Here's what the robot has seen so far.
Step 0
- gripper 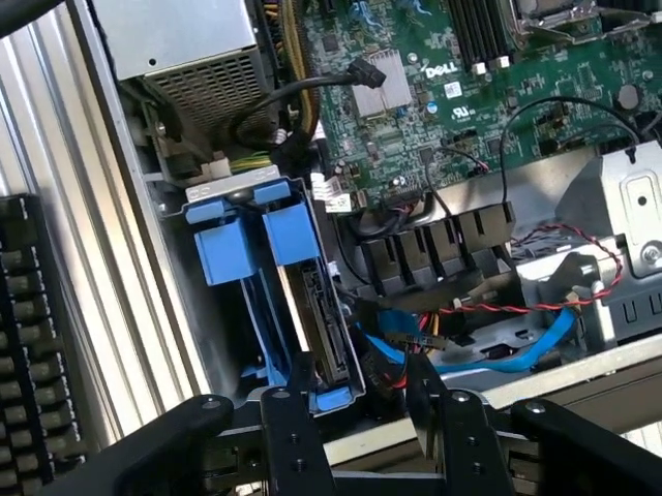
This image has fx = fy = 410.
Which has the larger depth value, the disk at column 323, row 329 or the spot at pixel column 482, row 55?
the spot at pixel column 482, row 55

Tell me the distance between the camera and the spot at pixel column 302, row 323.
20.3 cm

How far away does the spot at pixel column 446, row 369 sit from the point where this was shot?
22.4 cm

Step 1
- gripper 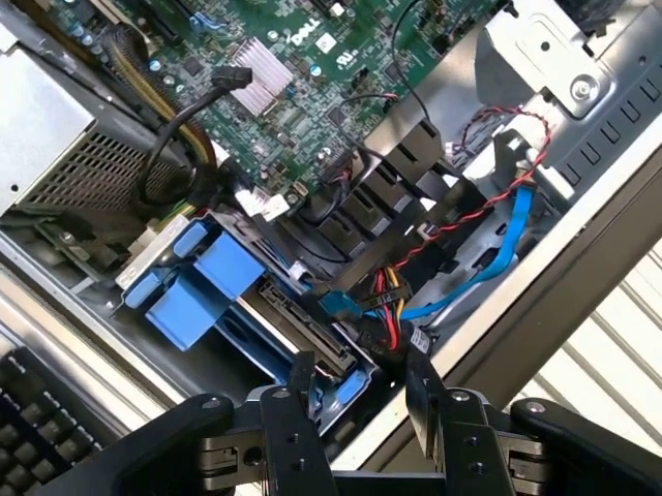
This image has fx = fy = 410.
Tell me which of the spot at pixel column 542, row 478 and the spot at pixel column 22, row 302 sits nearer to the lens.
the spot at pixel column 542, row 478

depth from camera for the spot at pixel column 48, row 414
31.5 cm

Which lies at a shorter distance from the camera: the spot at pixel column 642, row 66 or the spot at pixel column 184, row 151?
the spot at pixel column 642, row 66

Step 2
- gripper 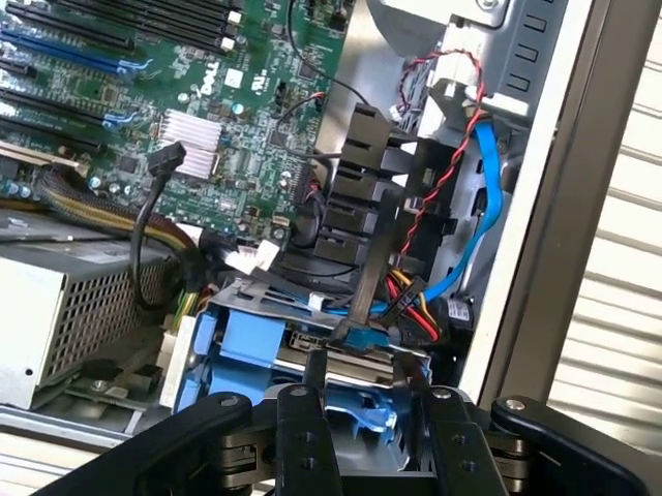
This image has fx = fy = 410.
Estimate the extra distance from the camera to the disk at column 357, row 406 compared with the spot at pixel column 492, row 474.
15.2 cm

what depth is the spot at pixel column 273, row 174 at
32.7 cm

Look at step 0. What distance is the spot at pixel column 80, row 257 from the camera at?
34.2 cm

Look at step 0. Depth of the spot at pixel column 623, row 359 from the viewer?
19.9 cm

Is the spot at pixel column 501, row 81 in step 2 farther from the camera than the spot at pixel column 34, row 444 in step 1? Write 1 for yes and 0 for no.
0

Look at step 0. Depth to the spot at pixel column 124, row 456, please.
8.1 cm

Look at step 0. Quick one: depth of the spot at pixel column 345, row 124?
33.0 cm

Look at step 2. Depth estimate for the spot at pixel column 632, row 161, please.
36.6 cm

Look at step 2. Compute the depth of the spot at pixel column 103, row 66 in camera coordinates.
31.1 cm

